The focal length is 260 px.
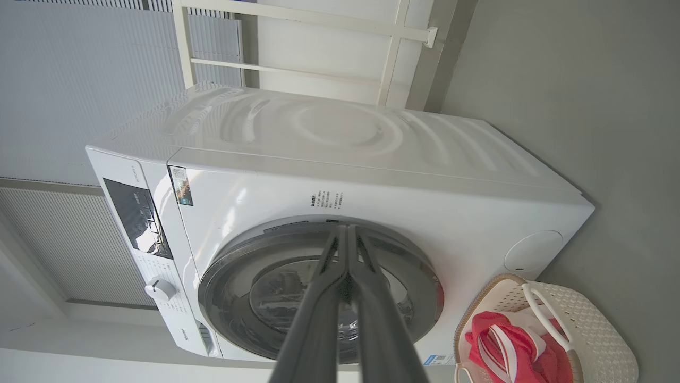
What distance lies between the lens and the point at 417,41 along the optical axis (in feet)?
3.37

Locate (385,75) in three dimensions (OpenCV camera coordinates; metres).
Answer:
(0.201, -0.465, 1.053)

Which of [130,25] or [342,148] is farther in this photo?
[130,25]

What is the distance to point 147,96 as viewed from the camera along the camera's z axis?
108.7 centimetres

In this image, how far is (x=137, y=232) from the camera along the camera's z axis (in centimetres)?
42.4

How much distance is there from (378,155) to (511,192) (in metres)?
0.21

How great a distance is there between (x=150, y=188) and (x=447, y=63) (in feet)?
3.38

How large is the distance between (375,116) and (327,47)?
62.3cm

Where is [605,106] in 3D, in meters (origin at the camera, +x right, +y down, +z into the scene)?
(0.439, -0.138, 0.405)

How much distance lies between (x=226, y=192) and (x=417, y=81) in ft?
3.27

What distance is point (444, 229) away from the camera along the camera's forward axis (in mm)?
420

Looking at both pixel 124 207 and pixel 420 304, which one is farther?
pixel 420 304

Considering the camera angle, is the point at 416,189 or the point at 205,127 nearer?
the point at 416,189

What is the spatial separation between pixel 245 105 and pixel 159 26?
29.59 inches

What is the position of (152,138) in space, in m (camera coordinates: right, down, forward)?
(-0.284, -0.081, 0.401)

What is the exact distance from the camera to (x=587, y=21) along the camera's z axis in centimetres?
44.0

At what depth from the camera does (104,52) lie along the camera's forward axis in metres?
0.99

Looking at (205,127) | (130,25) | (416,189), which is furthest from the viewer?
(130,25)

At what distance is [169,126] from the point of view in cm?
44.1

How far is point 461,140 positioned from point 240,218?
1.440ft

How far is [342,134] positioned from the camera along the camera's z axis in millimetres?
473

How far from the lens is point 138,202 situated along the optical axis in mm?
385

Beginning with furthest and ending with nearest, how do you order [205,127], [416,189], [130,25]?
[130,25] → [205,127] → [416,189]
